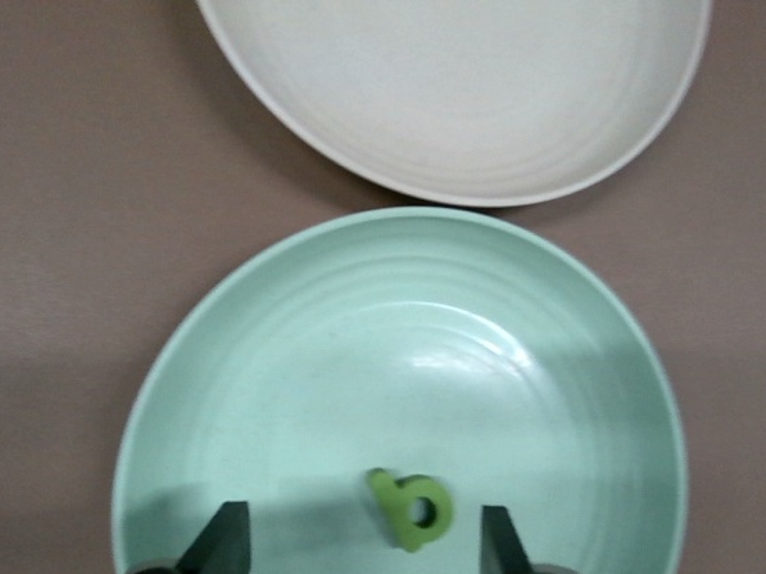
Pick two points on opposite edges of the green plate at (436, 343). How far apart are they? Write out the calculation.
True size: about 19.9 cm
Opposite edges: (125, 436), (680, 436)
Size in the image = 680 - 125 = 555 px
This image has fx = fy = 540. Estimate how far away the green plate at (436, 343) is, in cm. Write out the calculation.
Distance = focal length * true size / size in the image = 540 * 19.9 / 555 = 19.4 cm
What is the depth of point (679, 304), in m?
0.243
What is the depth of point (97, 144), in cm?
19.0
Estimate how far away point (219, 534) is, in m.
0.135
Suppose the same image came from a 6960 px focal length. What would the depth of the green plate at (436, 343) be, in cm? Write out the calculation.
Distance = focal length * true size / size in the image = 6960 * 19.9 / 555 = 249.6 cm
